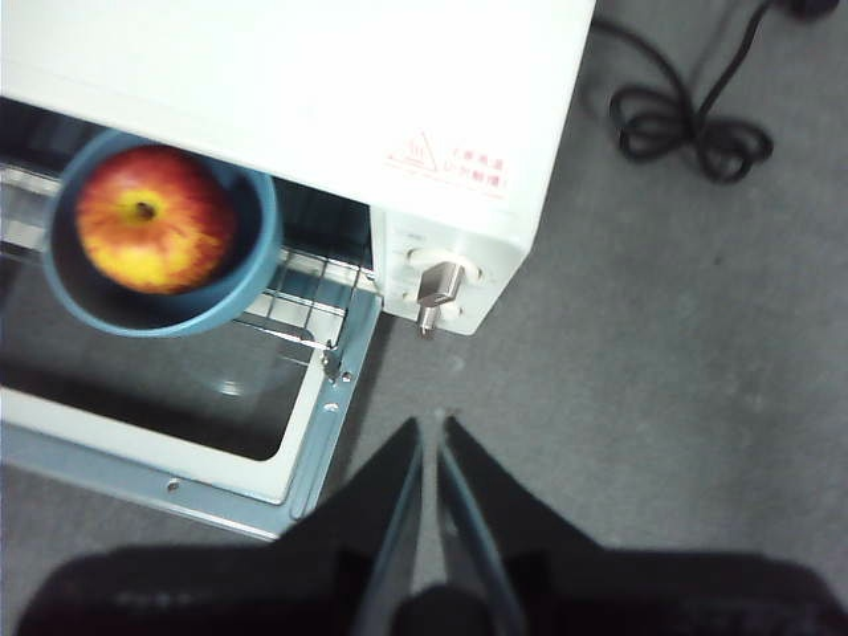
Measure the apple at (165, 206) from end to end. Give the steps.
Actual size ≈ 7.1 cm
Edge pixels: (113, 279), (197, 162)
Size in the image = sqrt((197 - 113)^2 + (279 - 162)^2) = 144 px
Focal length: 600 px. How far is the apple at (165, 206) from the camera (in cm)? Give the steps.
Distance = focal length * actual size / size in the image = 600 * 7.1 / 144 = 29.6 cm
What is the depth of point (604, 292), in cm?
46.7
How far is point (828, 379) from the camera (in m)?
0.466
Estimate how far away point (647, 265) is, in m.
0.476
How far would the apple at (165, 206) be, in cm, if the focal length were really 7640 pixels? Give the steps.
Distance = focal length * actual size / size in the image = 7640 * 7.1 / 144 = 376.7 cm
